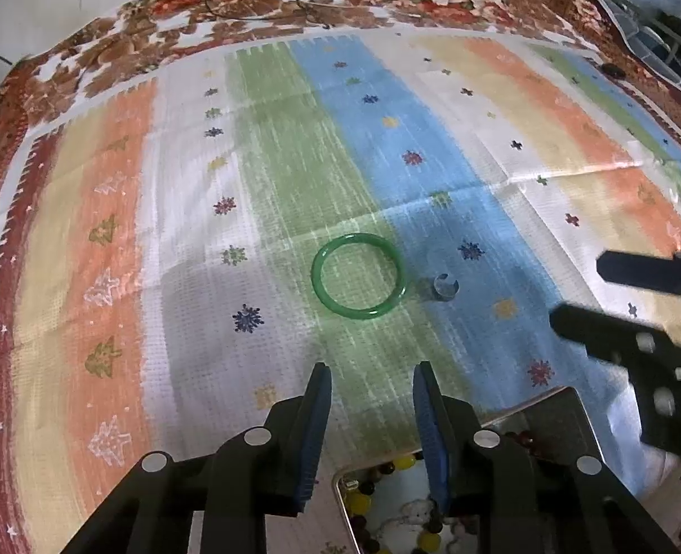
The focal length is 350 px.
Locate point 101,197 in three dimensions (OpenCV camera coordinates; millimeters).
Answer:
(-269, -90, 314)

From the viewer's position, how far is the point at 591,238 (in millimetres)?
290

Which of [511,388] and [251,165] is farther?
[251,165]

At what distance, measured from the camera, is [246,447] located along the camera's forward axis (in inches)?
2.93

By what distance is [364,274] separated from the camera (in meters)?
0.269

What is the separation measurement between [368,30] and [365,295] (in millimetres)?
537

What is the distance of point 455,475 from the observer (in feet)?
0.216

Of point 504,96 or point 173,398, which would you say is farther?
point 504,96

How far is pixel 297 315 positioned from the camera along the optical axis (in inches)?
9.91

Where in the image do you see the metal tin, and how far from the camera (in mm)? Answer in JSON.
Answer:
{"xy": [574, 414], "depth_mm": 149}

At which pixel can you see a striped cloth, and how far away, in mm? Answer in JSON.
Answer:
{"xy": [308, 155], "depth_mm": 334}

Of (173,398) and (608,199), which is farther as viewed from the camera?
(608,199)

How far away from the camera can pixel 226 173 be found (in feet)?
1.059

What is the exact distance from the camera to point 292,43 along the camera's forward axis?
48.2 cm

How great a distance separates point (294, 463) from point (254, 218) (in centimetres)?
25.0

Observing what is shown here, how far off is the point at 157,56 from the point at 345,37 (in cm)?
35.3

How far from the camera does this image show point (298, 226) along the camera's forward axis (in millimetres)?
291

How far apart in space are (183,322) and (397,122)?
0.302 meters

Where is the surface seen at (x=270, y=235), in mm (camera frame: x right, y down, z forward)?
(-59, -35, 286)

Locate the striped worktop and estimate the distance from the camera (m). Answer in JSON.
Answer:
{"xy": [562, 155], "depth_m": 0.356}

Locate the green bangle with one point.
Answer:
[357, 283]
